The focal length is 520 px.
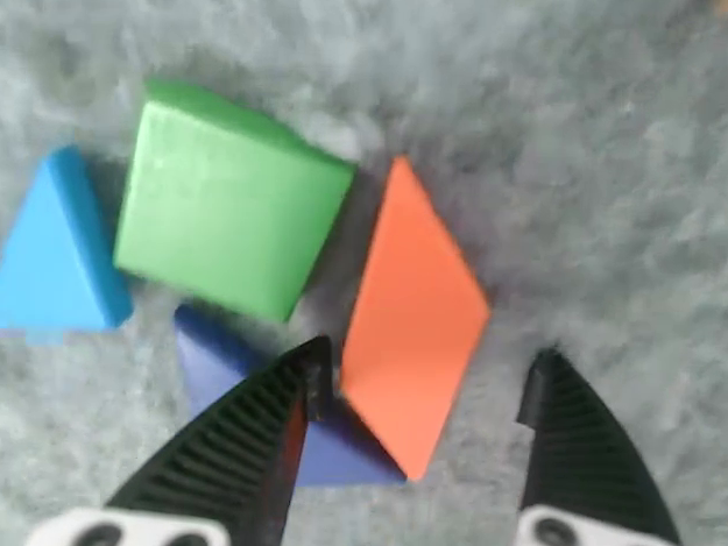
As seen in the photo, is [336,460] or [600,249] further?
[336,460]

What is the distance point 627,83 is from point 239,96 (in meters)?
0.066

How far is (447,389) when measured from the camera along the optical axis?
0.344 ft

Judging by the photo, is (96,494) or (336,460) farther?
(96,494)

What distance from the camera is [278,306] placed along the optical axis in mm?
99

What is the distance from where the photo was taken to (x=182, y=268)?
96mm

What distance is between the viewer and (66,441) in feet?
0.449

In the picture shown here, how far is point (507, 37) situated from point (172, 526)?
0.089m

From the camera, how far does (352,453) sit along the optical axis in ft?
0.405

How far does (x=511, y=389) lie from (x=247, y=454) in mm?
62

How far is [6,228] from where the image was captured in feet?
0.355

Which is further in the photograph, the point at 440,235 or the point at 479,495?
the point at 479,495

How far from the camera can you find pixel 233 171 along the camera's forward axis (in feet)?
0.286

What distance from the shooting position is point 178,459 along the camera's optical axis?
0.085 m

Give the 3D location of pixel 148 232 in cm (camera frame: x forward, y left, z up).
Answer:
(9.2, 3.7, 0.7)

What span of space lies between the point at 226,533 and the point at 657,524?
0.202 feet

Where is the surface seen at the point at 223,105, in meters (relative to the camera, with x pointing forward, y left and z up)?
(0.090, 0.024, 0.028)
